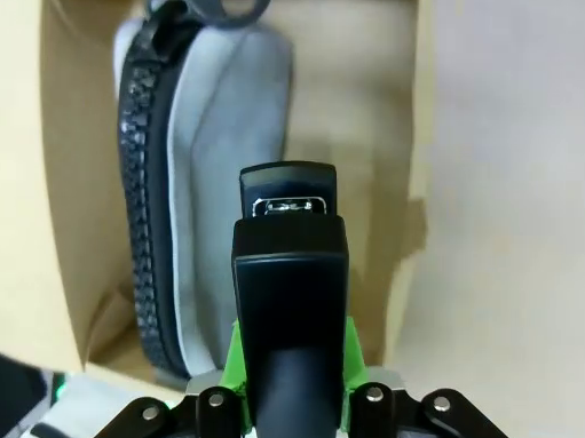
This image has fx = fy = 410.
Depth to the black stapler at pixel (290, 293), please. Tell me briefly.
Maybe 99 millimeters.
Checking: how far is the grey pencil case at pixel (216, 190) from my camera right now? Tell me briefly.
About 200 millimeters from the camera.
Tell me the distance from the camera to the point at (135, 106). Tell me briefly.
Estimated at 165 millimeters.
How far is the point at (531, 122) from me, looking through this camera? Tell me briefly.
Approximately 214 millimeters.
Which is closest to the camera between the point at (76, 87) and the point at (552, 425)? Tell me briefly.
Looks like the point at (76, 87).
How far into the scene is the point at (576, 9), counting from the camera? Tell me briefly.
The depth is 186 millimeters.
I want to know how far the point at (431, 227) is from the camera. Tell me briefly.
Roughly 246 millimeters.
